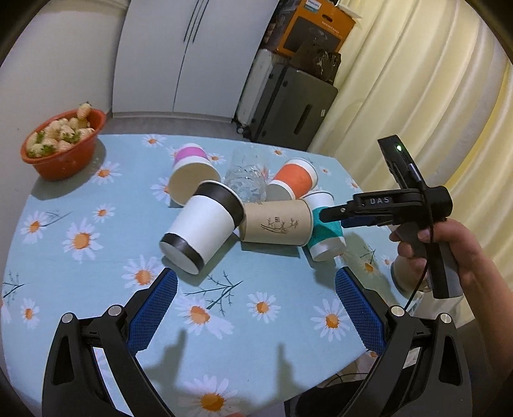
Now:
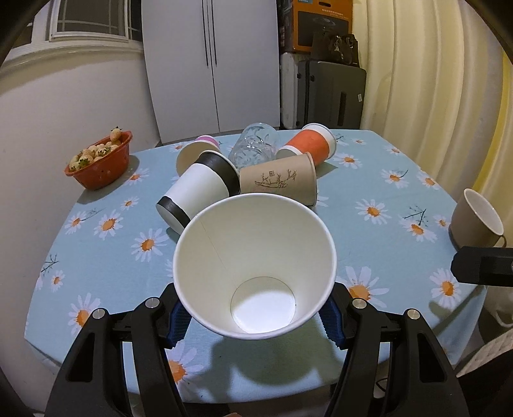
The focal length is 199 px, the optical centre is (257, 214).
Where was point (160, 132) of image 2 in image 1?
[113, 100]
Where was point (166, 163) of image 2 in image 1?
[140, 161]
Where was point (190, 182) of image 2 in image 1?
[204, 221]
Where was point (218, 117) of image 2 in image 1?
[176, 95]
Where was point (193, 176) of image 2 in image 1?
[203, 211]
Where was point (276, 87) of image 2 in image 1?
[243, 79]
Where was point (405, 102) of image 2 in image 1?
[367, 131]
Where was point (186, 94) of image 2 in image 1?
[152, 65]
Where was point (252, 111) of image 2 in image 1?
[211, 98]
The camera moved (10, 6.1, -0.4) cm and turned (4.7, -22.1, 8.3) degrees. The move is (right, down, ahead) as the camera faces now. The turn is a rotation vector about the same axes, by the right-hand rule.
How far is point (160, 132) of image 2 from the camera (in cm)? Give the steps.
Match in image 1: (113, 100)
Lens distortion: too large to triangulate
Estimated depth ~ 140.6 cm
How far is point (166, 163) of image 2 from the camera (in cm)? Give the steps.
Match in image 1: (140, 161)
Lens distortion: too large to triangulate
Estimated depth ~ 37.9 cm
